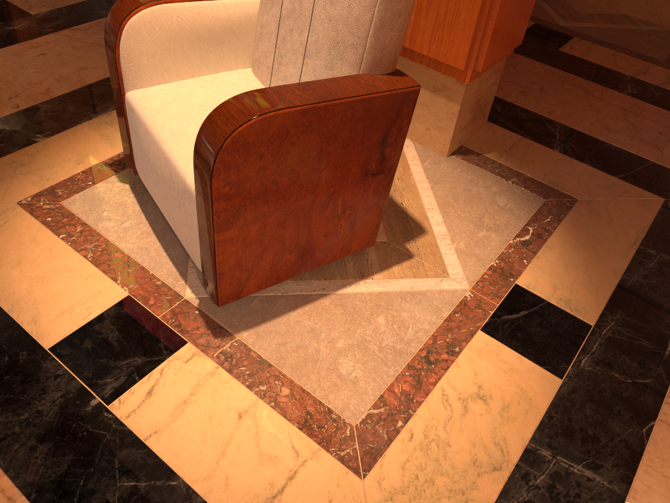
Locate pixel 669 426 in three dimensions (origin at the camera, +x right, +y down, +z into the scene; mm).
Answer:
(829, 491, 1437)

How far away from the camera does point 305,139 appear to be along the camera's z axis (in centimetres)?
132

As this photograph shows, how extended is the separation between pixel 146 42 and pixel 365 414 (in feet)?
3.80

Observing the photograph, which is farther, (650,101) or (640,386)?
(650,101)

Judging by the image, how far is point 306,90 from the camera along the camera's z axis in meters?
1.32

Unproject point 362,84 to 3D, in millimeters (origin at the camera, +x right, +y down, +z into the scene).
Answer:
(66, -342, 1385)

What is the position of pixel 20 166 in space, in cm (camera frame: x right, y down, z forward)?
(-105, -21, 194)

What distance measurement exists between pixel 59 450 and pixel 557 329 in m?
1.30

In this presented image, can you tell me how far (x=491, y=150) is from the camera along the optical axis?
2.29 metres

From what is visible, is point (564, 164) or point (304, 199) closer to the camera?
point (304, 199)

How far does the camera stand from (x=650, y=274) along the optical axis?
6.05ft

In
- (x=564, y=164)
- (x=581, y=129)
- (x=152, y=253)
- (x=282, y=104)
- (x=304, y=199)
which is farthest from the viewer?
(x=581, y=129)

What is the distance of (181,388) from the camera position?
1.39m

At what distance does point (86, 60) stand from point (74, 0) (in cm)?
67

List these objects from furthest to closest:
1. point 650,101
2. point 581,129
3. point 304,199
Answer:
point 650,101, point 581,129, point 304,199

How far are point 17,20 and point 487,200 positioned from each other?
232 cm

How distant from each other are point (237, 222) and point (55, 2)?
7.38 feet

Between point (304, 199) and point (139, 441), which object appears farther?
point (304, 199)

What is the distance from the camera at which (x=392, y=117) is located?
1445 mm

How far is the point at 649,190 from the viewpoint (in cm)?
219

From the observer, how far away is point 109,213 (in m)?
1.81

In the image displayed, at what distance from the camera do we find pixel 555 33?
3245 mm

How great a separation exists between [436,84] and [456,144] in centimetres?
27
